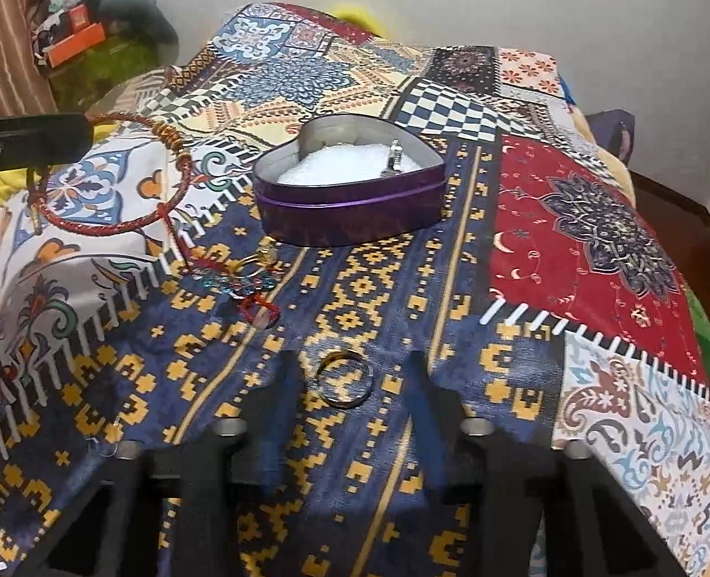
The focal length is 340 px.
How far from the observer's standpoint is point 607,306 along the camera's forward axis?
13.4 cm

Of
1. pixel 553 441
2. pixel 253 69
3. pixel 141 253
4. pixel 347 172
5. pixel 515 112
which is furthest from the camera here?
pixel 515 112

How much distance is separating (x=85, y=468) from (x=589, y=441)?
182 mm

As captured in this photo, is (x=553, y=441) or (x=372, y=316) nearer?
(x=553, y=441)

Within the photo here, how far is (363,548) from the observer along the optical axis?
8.0cm

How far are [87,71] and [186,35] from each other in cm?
51.8

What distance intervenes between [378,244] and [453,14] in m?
1.33

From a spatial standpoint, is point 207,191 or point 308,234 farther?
point 207,191

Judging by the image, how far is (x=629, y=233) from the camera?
0.17 meters

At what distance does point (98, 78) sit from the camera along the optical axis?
97.2 cm

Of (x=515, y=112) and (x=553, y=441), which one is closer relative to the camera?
(x=553, y=441)

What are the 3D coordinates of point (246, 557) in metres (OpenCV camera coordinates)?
(-0.031, 0.080, 0.075)

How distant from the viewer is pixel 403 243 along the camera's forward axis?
0.543ft

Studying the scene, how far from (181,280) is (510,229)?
0.562 ft

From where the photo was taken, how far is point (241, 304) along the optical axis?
0.467 feet

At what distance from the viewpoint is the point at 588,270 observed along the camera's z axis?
0.492ft

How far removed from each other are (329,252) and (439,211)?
0.06 meters

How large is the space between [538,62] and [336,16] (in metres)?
0.95

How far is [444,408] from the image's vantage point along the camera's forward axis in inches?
3.46

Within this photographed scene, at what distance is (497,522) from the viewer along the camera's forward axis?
49 mm

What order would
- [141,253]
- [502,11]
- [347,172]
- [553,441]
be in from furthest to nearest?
[502,11] → [347,172] → [141,253] → [553,441]

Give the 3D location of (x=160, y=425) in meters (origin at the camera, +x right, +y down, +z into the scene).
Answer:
(-0.069, 0.050, 0.102)

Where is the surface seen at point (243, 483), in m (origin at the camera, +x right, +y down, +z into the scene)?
(-0.023, 0.042, 0.062)
